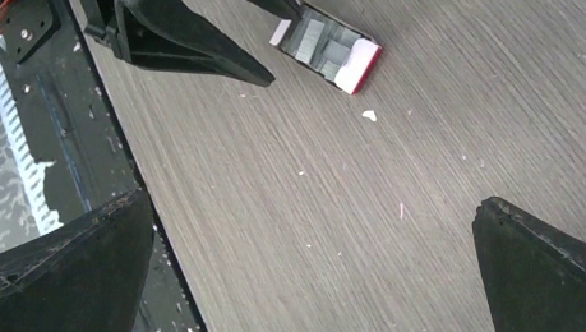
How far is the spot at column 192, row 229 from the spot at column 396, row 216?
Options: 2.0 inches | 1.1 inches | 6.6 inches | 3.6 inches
6.6 inches
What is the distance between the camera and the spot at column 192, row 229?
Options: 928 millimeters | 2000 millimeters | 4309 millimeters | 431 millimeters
431 millimeters
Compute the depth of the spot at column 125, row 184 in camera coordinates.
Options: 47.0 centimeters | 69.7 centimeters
47.0 centimeters
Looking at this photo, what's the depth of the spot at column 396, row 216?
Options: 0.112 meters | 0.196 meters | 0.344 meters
0.344 meters
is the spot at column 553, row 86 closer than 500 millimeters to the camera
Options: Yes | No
Yes
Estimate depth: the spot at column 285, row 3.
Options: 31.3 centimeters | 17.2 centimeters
31.3 centimeters
